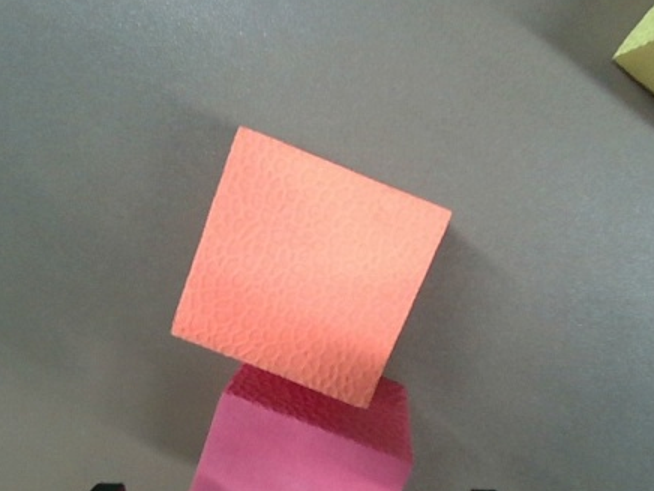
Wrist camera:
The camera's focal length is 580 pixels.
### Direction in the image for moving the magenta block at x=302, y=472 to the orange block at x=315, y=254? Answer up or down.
up

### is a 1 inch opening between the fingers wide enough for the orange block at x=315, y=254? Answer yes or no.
no

